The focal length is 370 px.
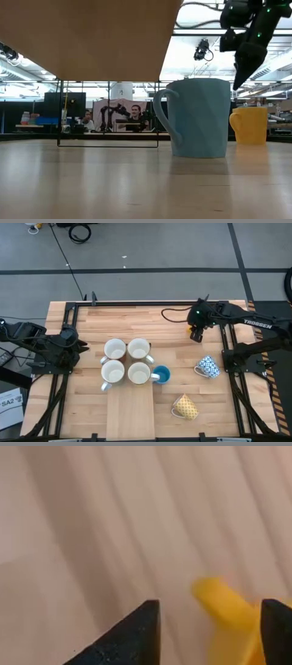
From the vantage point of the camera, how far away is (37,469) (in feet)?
0.835

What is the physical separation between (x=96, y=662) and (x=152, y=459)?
0.212 meters

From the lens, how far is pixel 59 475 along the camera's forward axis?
0.255 meters

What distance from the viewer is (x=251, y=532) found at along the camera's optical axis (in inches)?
10.16

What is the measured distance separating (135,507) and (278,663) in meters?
0.183

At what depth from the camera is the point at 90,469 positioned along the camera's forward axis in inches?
10.10

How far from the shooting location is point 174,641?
0.812ft

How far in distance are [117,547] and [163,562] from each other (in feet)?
0.109

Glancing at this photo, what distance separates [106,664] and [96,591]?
0.183 m

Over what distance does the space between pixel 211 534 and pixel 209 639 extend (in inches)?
2.90

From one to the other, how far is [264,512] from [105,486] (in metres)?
0.117

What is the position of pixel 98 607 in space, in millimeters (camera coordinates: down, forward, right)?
(34, 247, -31)

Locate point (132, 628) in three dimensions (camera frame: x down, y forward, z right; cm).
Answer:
(1.7, 8.4, -0.3)

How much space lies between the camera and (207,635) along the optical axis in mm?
249

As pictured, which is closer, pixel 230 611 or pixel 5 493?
pixel 230 611

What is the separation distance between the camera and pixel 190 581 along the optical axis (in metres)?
0.252

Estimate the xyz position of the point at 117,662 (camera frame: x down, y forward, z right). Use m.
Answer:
(0.020, 0.068, -0.005)

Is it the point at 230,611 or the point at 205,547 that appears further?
the point at 205,547

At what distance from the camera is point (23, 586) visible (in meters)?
0.246

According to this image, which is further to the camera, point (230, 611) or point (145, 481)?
point (145, 481)

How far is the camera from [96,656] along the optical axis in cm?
7.0
